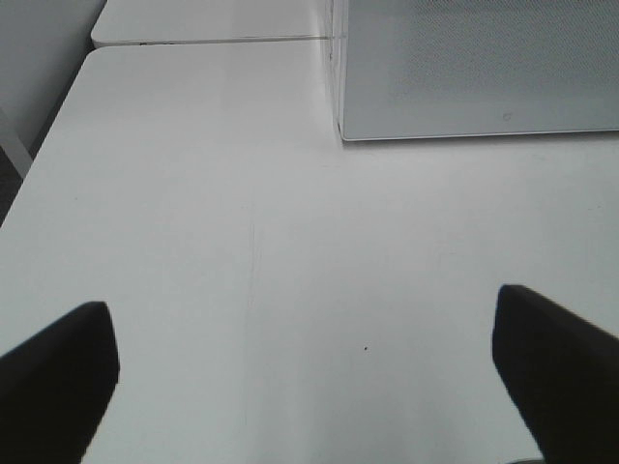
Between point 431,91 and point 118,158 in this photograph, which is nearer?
point 431,91

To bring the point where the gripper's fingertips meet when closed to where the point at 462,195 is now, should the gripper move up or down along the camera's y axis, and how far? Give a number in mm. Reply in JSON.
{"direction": "up", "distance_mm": 47}

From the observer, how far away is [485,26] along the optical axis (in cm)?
44.2

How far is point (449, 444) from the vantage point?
332mm

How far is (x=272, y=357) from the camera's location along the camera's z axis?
38.0cm

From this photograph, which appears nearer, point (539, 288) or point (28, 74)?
point (539, 288)

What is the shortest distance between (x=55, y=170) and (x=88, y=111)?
0.361 ft

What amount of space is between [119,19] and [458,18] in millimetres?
580

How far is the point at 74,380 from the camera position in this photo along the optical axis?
0.333ft

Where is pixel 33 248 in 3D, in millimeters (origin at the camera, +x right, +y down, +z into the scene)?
(-263, 37, 463)

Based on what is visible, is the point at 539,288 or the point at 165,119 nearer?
the point at 539,288

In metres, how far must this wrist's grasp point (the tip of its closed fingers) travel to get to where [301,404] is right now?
0.26

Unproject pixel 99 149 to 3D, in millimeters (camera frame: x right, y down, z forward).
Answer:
(-244, -72, 562)

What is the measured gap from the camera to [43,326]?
40.4cm

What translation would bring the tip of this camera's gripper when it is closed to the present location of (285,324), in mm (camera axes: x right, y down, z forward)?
(-18, 63, 278)

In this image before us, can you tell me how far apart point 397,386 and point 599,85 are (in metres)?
0.37

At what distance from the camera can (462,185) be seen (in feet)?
1.64

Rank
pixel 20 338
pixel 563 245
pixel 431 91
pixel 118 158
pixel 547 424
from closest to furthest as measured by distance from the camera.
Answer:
pixel 547 424 → pixel 20 338 → pixel 563 245 → pixel 431 91 → pixel 118 158

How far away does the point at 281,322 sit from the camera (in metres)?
0.40

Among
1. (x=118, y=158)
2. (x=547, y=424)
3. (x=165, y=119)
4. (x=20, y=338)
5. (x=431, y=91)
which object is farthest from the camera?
(x=165, y=119)

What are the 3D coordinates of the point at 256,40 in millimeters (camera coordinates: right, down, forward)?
(-77, -258, 724)

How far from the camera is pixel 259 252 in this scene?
0.45m

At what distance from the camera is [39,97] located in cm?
63.6

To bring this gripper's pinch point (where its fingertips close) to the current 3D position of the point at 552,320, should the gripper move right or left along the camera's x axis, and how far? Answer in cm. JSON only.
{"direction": "right", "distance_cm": 5.0}

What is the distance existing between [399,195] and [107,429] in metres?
0.33

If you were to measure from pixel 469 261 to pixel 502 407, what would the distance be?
130 millimetres

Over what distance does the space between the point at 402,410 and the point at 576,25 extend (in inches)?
14.72
